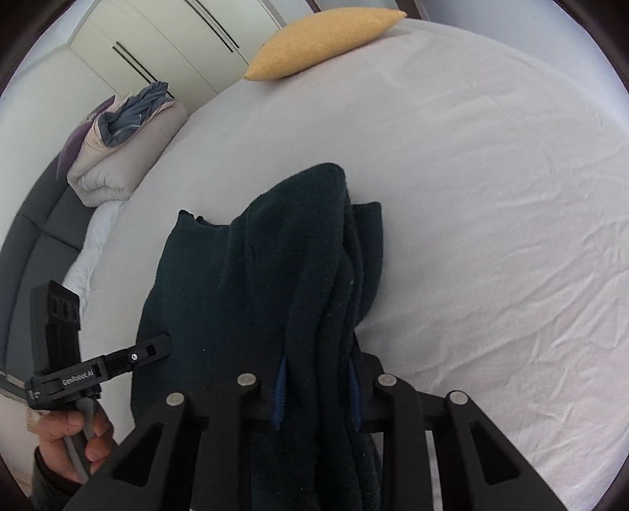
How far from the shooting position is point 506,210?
11.3 centimetres

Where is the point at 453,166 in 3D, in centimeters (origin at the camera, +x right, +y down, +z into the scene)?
(10.2, -7.9, 14.6)

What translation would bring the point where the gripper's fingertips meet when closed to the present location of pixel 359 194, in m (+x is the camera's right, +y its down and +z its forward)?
(0.032, -0.096, 0.048)

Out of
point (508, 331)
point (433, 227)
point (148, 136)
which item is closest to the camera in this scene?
point (508, 331)

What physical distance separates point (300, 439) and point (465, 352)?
89 millimetres

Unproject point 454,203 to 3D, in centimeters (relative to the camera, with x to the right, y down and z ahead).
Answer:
(9.0, -4.5, 13.4)

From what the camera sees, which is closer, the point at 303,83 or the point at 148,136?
the point at 303,83

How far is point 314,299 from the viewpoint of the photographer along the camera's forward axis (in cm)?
10.5

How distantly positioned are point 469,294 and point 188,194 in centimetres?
43.5

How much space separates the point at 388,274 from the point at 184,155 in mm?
687

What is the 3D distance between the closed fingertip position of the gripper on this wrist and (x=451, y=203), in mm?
119

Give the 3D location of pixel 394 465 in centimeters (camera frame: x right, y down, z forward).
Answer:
(1.9, 4.6, 4.2)

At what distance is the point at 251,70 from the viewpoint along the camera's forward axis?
1.336ft

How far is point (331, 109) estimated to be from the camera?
27.0 cm

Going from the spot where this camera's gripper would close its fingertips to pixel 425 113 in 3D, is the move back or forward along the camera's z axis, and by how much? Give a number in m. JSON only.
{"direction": "forward", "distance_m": 0.056}

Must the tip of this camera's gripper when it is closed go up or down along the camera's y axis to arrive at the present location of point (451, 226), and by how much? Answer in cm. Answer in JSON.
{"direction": "up", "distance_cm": 6.5}

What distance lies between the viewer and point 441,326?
0.11 m

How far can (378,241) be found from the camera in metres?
0.14

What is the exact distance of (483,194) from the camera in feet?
0.41

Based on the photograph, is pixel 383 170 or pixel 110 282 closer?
pixel 383 170

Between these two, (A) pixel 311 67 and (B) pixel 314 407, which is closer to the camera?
(B) pixel 314 407

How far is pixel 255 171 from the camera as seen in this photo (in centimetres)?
27.9

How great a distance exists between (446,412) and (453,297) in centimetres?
6.9

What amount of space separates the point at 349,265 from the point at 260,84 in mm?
767

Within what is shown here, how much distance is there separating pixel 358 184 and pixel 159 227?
1.295 ft

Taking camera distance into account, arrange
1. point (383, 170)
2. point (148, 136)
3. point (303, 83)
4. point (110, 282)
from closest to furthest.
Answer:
point (383, 170), point (303, 83), point (110, 282), point (148, 136)

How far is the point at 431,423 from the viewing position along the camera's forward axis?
0.06 meters
